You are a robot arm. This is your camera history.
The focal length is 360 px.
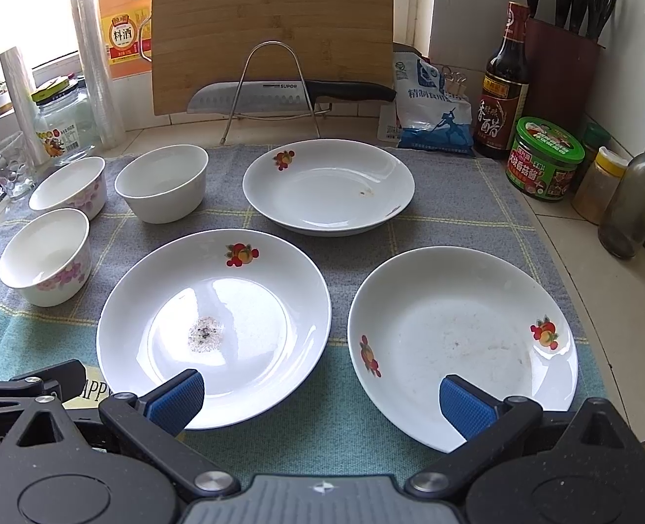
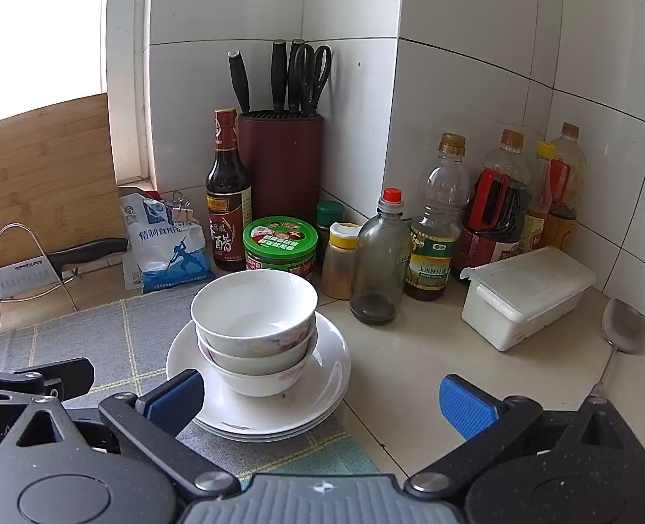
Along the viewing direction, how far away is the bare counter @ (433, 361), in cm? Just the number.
41.9
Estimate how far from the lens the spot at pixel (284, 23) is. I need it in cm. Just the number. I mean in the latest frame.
53.0
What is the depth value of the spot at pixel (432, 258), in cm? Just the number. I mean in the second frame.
48.9
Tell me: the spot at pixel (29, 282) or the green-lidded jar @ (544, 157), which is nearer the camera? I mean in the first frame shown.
spot at pixel (29, 282)
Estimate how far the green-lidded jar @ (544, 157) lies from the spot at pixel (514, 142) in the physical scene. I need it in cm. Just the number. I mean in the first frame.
5.8
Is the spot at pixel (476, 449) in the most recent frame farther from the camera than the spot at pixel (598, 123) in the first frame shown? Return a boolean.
False
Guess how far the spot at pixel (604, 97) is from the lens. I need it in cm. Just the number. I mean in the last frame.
49.2
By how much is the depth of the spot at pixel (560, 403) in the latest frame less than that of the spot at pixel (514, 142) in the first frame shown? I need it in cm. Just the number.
8.2
